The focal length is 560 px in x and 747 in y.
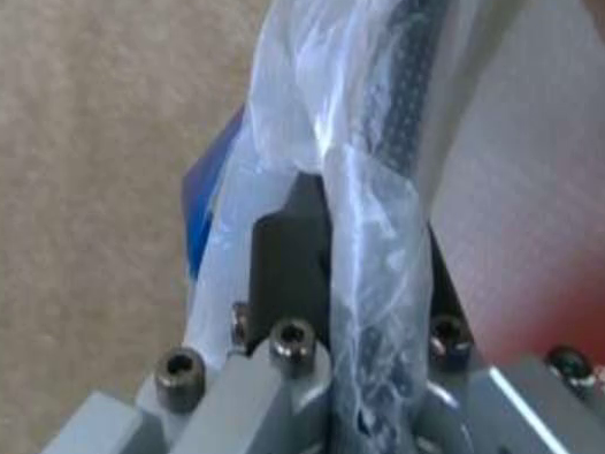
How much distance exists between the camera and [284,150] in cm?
13.9

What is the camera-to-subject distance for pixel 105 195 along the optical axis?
1.454 ft

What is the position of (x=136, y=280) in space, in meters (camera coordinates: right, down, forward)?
(-0.131, 0.031, 0.435)

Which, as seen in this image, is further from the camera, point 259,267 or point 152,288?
point 152,288

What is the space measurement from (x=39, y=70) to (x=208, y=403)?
1.447ft

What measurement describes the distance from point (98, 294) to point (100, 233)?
0.04 meters

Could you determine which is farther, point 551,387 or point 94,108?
point 94,108

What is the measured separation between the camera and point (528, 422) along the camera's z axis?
0.08 m

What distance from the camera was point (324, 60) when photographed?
12.8cm

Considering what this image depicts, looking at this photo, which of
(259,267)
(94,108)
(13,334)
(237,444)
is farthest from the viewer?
(94,108)

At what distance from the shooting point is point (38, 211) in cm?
43.0

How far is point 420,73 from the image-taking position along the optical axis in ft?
0.36

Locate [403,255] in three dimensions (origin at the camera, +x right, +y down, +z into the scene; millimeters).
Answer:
(17, 4, 98)

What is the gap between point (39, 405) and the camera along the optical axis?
1.332 ft

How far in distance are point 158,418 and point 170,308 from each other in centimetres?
36.0

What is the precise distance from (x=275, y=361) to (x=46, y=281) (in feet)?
1.25

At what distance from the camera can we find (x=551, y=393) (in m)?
0.08

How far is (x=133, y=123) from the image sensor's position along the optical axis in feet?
1.52

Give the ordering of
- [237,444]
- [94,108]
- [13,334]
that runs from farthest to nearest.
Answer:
[94,108] → [13,334] → [237,444]

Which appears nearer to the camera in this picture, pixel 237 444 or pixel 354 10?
pixel 237 444

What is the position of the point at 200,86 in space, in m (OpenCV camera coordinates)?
(-0.091, -0.093, 0.490)

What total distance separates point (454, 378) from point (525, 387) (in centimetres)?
1.5

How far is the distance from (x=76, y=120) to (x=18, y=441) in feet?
0.63
